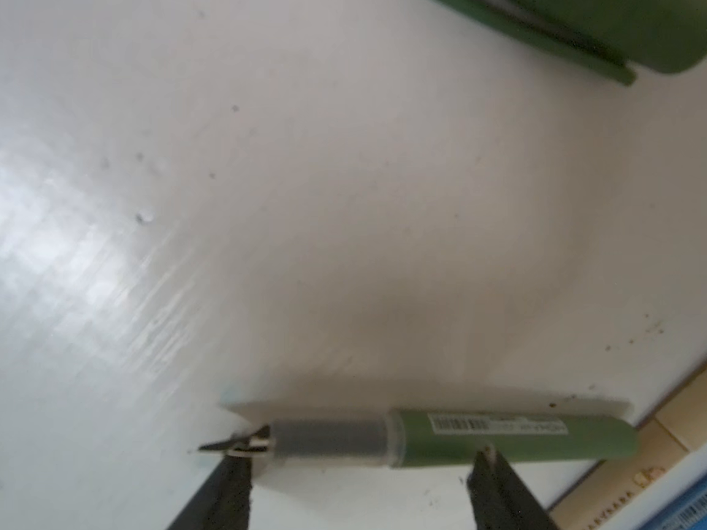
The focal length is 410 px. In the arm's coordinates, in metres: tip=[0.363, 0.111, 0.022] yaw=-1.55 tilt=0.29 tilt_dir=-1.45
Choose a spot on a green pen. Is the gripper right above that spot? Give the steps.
Green pen: at (398, 437)
Spot straight below the gripper: (357, 473)
Offset right in the picture ≈ 0.010 m
Offset up in the picture ≈ 0.006 m
Picture right, in the arm's axes = (cos(yaw), sin(yaw)) = (cos(-1.55), sin(-1.55)) = (0.021, -1.000)
Picture up, in the arm's axes = (-sin(yaw), cos(yaw)) = (1.000, 0.021)
Move = offset right × picture right + offset up × picture up = 0.010 × (0.021, -1.000) + 0.006 × (1.000, 0.021) = (0.006, -0.010) m
Goal = tip + move = (0.363, 0.111) + (0.006, -0.010) = (0.369, 0.101) m
Distance to move = √(0.006² + (-0.010)²) = 0.012 m
Lined up (within 0.02 m)? 0.012 < 0.02, so yes
